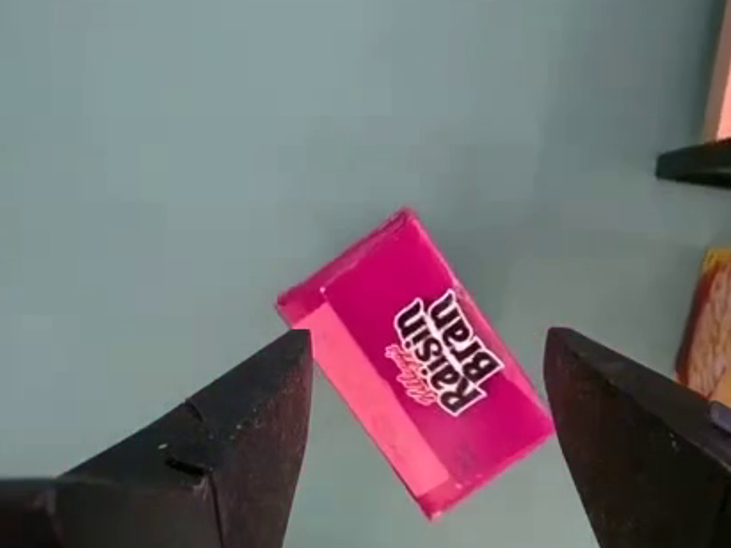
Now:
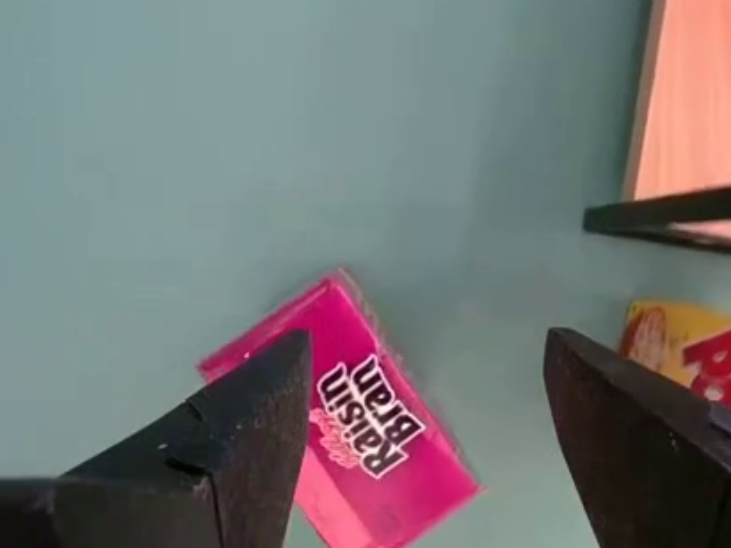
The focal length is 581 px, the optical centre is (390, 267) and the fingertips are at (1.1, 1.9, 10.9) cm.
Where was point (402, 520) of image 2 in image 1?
[480, 459]
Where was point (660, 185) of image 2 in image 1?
out of view
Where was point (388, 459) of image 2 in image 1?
[466, 397]
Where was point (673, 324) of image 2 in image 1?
out of view
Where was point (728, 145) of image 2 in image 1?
out of view
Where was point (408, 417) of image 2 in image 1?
[486, 354]
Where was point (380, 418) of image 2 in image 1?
[458, 354]
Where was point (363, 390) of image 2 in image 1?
[441, 326]
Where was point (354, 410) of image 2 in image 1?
[432, 346]
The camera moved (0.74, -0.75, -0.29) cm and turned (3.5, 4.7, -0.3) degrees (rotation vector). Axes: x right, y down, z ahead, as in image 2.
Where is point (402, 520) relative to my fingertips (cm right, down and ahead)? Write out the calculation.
Same point in image 1: (480, 459)
Lens distortion: small
Corrected for the turn = (480, 459) rotated by (-3.5, -4.7, 0.3) degrees = (432, 498)
Shift in x = 432 - 402 = 30 px
Pixels from centre = 432 - 390 = 42 px
Depth = (focal length * move right - pixels from centre * move ahead) / shift = (581 * 0.74 - 42 * (-0.29)) / 30 = (429.94 - (-12.18)) / 30 = 442.12 / 30 = 14.7 cm
Right of the camera = (x - centre x) * depth / focal length = (402 - 390) * 14.7 / 581 = 0.3 cm
Down from the camera = (y - centre y) * depth / focal length = (520 - 267) * 14.7 / 581 = 6.4 cm
From the fingertips = (right, down, depth) - fingertips = (0.3, 6.4, 14.7) - (1.1, 1.9, 10.9) = (-0.8, 4.5, 3.8) cm
Between the fingers? no
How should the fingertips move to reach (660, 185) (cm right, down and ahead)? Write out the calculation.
Same point in image 1: out of view, so can't triangulate
Depth: about 23.7 cm
Right of the camera = (x - centre x) * depth / focal length = (660 - 390) * 23.7 / 581 = 11.0 cm
Down from the camera = (y - centre y) * depth / focal length = (185 - 267) * 23.7 / 581 = -3.3 cm
From the fingertips = (right, down, depth) - fingertips = (11.0, -3.3, 23.7) - (1.1, 1.9, 10.9) = (9.9, -5.2, 12.8) cm
Between the fingers? no
